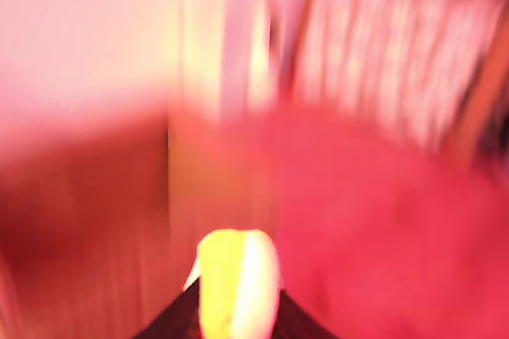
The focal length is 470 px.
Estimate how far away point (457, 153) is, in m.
0.684
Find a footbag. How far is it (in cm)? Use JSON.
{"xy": [236, 290], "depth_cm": 8.9}
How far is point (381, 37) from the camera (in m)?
0.707
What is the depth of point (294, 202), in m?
0.545
